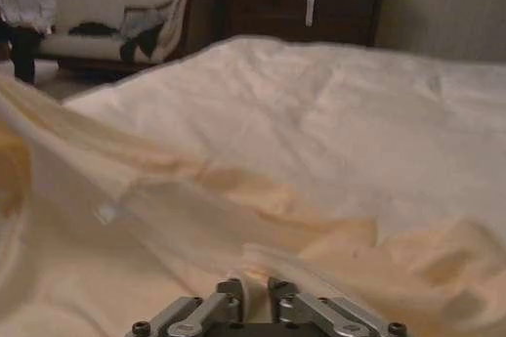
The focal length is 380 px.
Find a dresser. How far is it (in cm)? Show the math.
Location: (259, 8)
Edge pixels: (224, 9), (379, 13)
Span in pixels = √((379 − 224)² + (13 − 9)²) = 155 px
Actual span ≈ 116.7 cm
Depth = focal length × actual span ÷ span in pixels = 380 × 116.7 ÷ 155 = 286.1 cm
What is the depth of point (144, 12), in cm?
361.3
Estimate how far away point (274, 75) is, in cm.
104.8
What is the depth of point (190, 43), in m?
3.064
